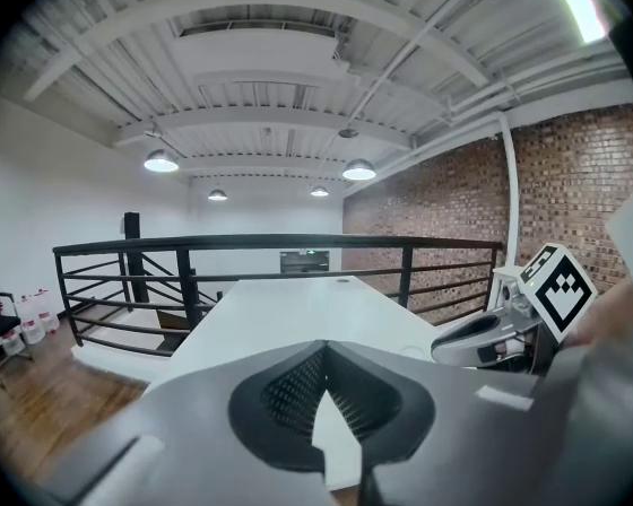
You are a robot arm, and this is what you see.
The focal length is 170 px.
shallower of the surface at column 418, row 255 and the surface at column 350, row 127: The surface at column 350, row 127.
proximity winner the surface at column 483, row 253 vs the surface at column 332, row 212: The surface at column 483, row 253.
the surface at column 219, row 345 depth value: 0.32 m.
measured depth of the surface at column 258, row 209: 5.59 m.
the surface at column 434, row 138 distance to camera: 2.31 m.
